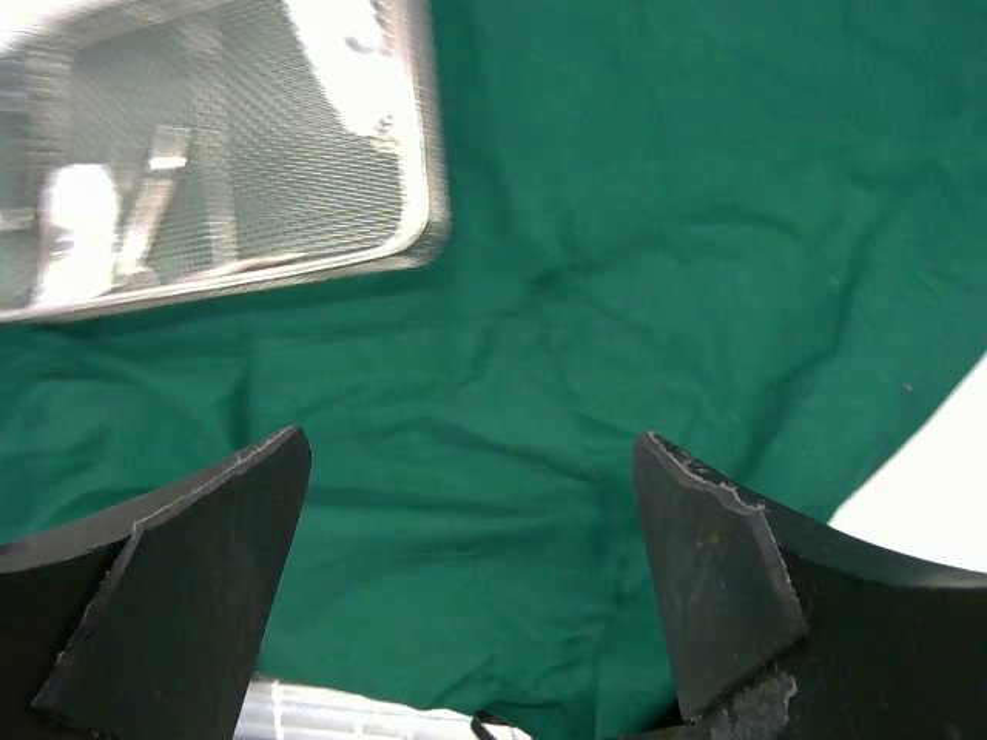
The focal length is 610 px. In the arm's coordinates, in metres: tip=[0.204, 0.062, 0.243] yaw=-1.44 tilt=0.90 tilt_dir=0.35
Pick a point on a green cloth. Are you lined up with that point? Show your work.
Green cloth: pixel (717, 247)
Spot straight below the gripper: (583, 399)
Gap right in the picture ≈ 0.077 m
Gap up in the picture ≈ 0.091 m
Picture right, in the arm's axes = (cos(yaw), sin(yaw)) = (cos(-1.44), sin(-1.44)) = (0.130, -0.991)
Picture up, in the arm's axes = (-sin(yaw), cos(yaw)) = (0.991, 0.130)
Move = gap right * picture right + gap up * picture up = 0.077 * (0.130, -0.991) + 0.091 * (0.991, 0.130) = (0.100, -0.064) m
Target = tip + move = (0.204, 0.062) + (0.100, -0.064) = (0.304, -0.002) m
Distance to move = sqrt(0.100^2 + (-0.064)^2) = 0.119 m
Lined up (within 0.02 m)? 0.119 >= 0.02, so no
